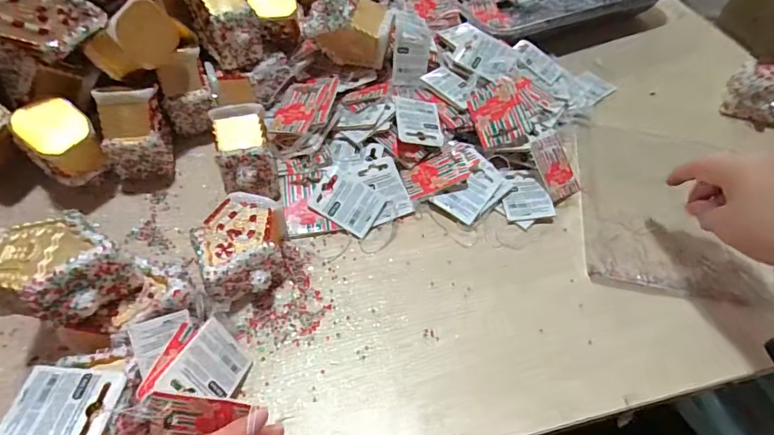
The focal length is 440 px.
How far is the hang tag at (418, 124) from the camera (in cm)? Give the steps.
Edge pixels: (393, 97), (443, 145)
Physical size ~ 6.7 cm
Size in the image = sqrt((443 - 393)**2 + (145 - 97)**2) = 69 px
Depth = focal length * physical size / size in the image = 440 * 6.7 / 69 = 42.7 cm
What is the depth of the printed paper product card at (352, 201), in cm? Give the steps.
Edge pixels: (318, 183), (377, 219)
Physical size ~ 6.2 cm
Size in the image = sqrt((377 - 318)**2 + (219 - 183)**2) = 69 px
Depth = focal length * physical size / size in the image = 440 * 6.2 / 69 = 39.5 cm
